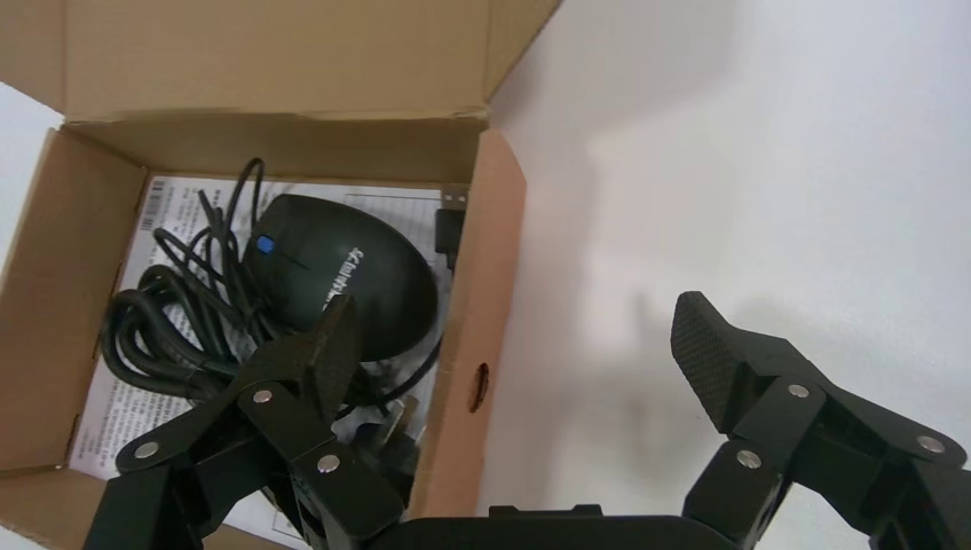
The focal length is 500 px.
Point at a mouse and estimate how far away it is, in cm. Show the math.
Location: (325, 251)
Opposite edges: (252, 233), (434, 320)
Size in the image = √((434 − 252)² + (320 − 233)²) = 202 px
Physical size ≈ 8.5 cm
Distance = focal length × physical size ÷ size in the image = 500 × 8.5 ÷ 202 = 21.0 cm
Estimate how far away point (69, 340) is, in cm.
26.0
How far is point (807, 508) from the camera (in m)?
0.17
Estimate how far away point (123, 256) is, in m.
0.28
